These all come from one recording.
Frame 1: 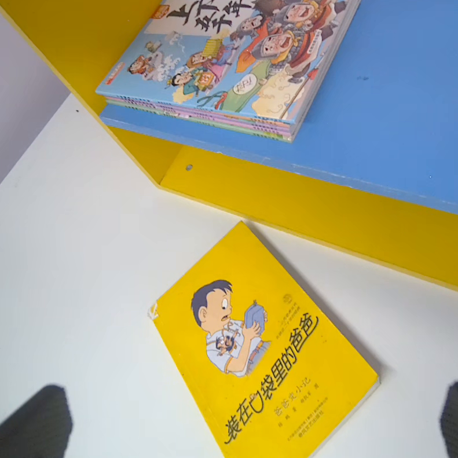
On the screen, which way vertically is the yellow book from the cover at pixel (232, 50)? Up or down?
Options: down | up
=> down
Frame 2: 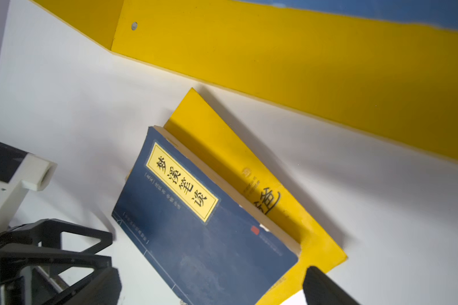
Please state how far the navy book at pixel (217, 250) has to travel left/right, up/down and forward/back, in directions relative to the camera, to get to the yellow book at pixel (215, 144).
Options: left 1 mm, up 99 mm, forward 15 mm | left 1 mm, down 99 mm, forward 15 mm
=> left 1 mm, up 99 mm, forward 15 mm
